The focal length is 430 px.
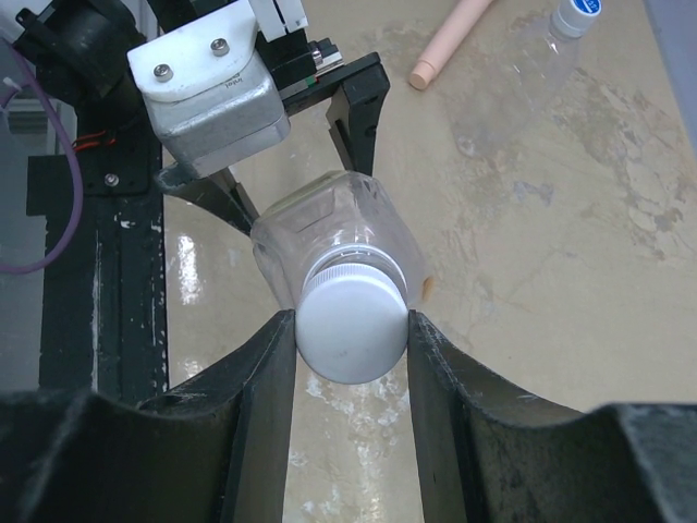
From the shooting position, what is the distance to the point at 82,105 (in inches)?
15.01

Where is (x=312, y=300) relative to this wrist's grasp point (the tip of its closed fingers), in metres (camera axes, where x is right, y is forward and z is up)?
(-0.013, -0.013, 0.008)

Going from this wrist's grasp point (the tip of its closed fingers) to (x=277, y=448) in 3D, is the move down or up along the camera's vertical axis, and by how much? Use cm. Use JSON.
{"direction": "down", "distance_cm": 2.3}

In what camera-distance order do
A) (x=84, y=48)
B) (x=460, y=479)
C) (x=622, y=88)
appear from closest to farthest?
(x=460, y=479)
(x=84, y=48)
(x=622, y=88)

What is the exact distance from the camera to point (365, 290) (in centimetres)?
13.6

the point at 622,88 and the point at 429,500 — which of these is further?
the point at 622,88

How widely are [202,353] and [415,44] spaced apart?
1.530 ft

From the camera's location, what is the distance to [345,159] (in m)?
0.263

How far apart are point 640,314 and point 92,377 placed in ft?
2.005

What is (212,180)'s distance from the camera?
8.36 inches

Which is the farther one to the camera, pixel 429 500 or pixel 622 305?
pixel 622 305

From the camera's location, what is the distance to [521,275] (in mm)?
505

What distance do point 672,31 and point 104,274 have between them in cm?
85.1

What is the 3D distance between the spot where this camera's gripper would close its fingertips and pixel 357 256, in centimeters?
2.4

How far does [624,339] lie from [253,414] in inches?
21.71

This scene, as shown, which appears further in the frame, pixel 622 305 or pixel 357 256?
pixel 622 305

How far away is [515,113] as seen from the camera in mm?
471

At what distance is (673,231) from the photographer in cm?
55.7

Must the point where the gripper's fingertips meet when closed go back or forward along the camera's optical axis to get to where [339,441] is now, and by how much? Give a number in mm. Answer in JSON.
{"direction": "forward", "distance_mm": 279}

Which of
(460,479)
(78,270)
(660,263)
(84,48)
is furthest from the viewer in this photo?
(660,263)

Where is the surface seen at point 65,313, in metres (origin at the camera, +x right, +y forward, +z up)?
(-0.282, 0.410, -0.044)

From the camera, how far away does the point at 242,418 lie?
0.228 ft

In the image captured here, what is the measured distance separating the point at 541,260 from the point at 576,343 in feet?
0.341

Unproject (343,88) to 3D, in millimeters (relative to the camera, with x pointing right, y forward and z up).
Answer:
(-6, 198, 83)

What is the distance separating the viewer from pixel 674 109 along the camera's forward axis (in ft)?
2.002

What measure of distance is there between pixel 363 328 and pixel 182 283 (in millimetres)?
353

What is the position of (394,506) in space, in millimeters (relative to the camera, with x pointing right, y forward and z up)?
(37, 421, -236)
